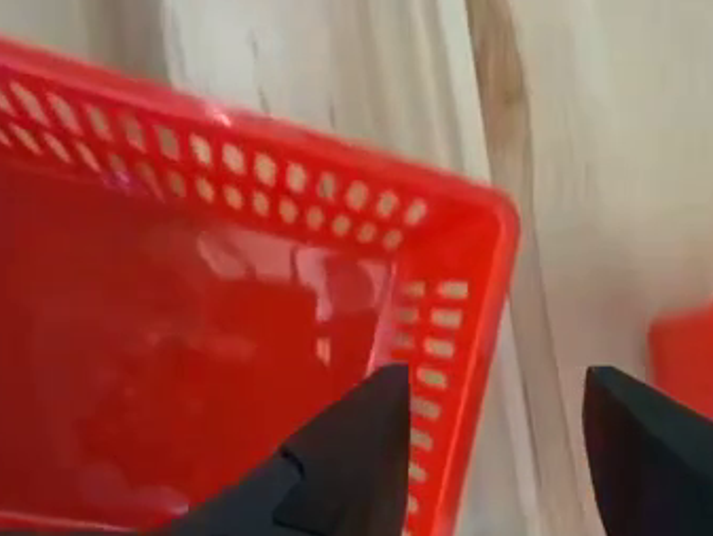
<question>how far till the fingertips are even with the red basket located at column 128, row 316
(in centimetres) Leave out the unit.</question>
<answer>6.6</answer>
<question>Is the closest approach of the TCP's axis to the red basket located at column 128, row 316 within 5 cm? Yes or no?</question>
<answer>no</answer>
